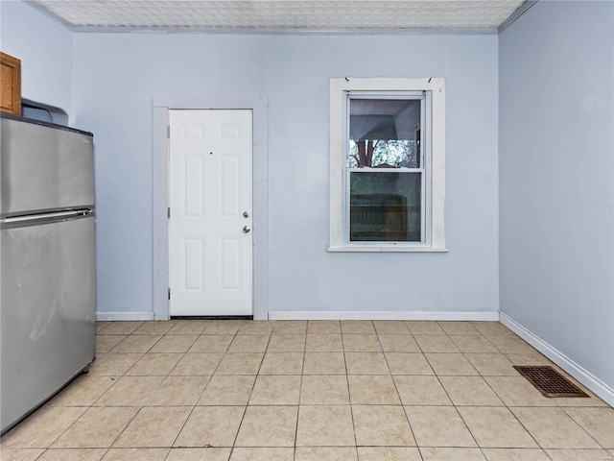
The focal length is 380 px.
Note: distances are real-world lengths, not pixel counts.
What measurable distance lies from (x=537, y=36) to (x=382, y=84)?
4.22 ft

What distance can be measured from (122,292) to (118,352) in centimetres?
94

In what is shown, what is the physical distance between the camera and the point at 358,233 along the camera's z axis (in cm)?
379

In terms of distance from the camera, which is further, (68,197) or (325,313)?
(325,313)

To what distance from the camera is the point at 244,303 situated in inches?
148

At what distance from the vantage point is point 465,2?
3.13 m

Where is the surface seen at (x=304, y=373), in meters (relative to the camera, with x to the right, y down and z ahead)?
(-0.02, 0.99, 2.62)

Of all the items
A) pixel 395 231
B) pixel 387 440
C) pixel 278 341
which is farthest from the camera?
pixel 395 231

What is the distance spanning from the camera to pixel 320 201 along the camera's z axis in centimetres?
373

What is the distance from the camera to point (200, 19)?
11.3ft

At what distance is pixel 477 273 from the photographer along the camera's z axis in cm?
372

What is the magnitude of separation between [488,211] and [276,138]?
2.20 metres

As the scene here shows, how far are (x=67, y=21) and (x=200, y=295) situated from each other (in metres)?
2.86

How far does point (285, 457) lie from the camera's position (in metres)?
1.76

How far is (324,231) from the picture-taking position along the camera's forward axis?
3.74 m

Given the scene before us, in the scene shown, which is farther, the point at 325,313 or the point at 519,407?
the point at 325,313

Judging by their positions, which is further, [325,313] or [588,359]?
[325,313]

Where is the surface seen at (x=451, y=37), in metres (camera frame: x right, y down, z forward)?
(1.39, -1.86, 3.63)

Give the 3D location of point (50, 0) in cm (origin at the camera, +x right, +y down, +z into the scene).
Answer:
(-214, -191, 314)

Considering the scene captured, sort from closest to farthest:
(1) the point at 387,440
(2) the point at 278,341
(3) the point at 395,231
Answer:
(1) the point at 387,440 → (2) the point at 278,341 → (3) the point at 395,231

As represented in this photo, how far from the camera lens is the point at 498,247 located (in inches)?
146

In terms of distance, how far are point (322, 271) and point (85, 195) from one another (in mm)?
2153

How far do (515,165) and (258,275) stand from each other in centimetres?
257
